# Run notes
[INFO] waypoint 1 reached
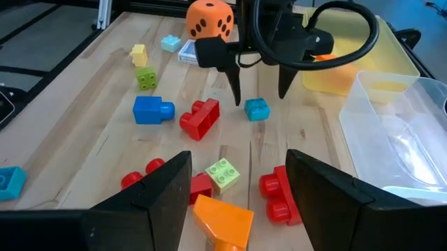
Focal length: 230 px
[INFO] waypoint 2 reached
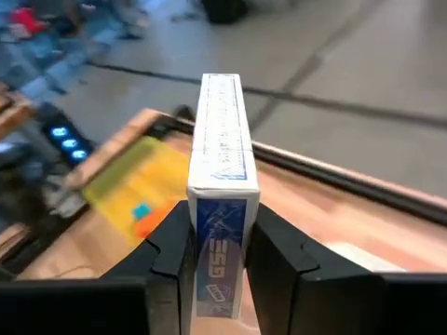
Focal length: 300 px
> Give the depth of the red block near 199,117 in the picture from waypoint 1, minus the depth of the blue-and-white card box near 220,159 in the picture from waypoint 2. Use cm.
24.3 centimetres
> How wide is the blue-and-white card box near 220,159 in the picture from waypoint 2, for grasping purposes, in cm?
About 1.7 centimetres
